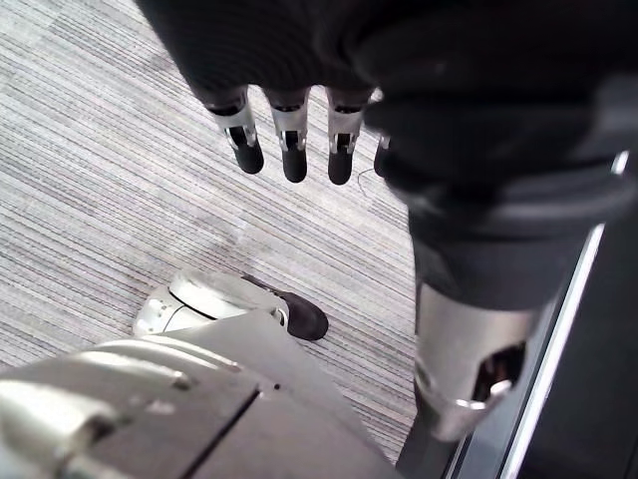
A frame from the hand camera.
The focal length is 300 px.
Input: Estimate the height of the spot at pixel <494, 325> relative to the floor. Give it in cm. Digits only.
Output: 49.2
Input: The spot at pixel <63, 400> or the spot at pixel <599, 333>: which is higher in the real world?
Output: spot at pixel <63, 400>
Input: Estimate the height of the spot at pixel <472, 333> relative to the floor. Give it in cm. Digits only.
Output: 49.0
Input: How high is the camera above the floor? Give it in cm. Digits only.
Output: 56.1
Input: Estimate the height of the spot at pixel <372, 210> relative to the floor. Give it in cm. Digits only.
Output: 0.0
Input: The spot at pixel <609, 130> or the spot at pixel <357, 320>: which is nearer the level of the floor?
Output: spot at pixel <357, 320>
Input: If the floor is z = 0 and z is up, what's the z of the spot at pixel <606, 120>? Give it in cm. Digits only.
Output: 51.4
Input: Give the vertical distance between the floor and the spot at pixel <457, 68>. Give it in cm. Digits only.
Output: 51.3
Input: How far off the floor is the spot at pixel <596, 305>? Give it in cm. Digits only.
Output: 14.7
